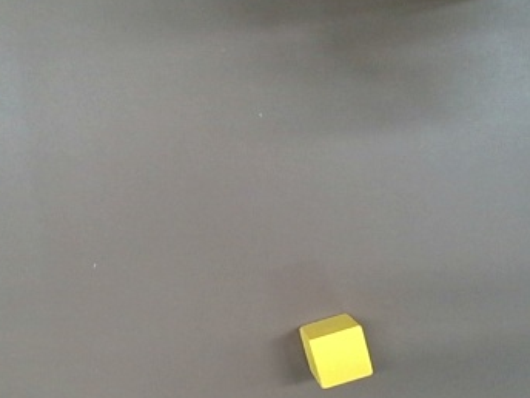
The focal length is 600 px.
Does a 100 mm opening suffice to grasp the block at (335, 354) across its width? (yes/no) Yes
